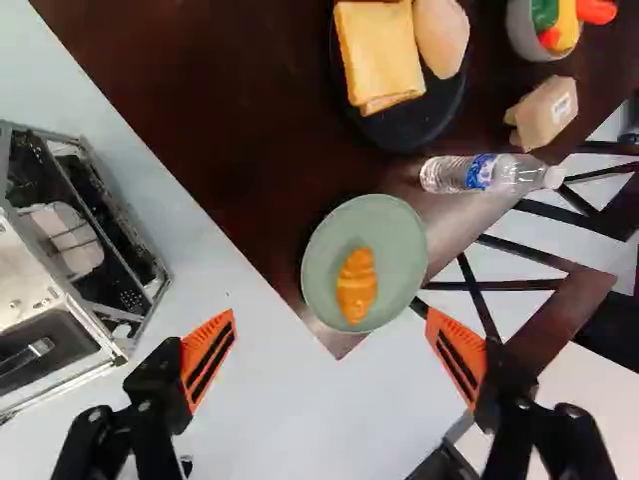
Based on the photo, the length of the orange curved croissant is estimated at 13.5 cm.
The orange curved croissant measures 6.8 cm across.
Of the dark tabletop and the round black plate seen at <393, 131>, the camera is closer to the dark tabletop.
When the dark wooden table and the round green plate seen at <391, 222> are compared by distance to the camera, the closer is the dark wooden table.
